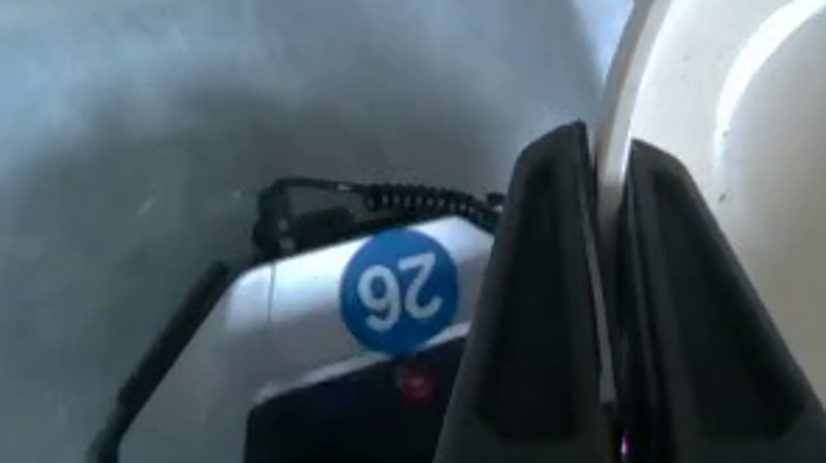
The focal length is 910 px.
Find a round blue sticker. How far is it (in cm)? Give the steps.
Position in the image: (403, 280)
Endpoints: (400, 230), (400, 352)
Size in pixels = 352 − 230 = 122 px
Real size ≈ 9.7 cm
Distance from the camera = focal length × real size ÷ size in pixels = 910 × 9.7 ÷ 122 = 72.4 cm
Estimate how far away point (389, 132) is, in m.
0.947
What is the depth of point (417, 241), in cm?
71.4
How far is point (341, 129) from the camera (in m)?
0.920
